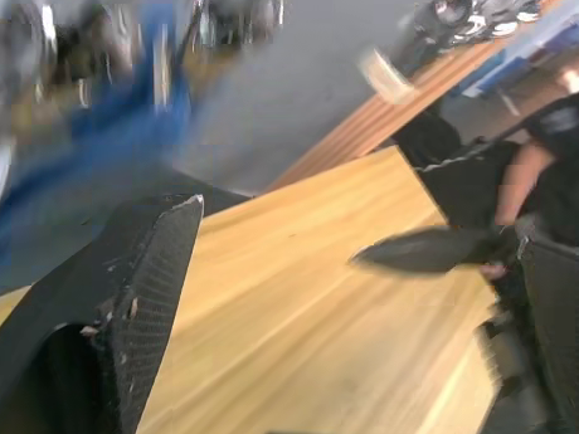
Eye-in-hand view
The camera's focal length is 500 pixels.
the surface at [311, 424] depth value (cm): 33.8
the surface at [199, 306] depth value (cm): 35.2
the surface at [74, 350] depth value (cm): 6.1
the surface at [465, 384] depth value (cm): 41.3
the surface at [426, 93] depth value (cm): 49.4
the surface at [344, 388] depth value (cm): 36.5
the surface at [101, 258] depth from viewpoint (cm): 6.9
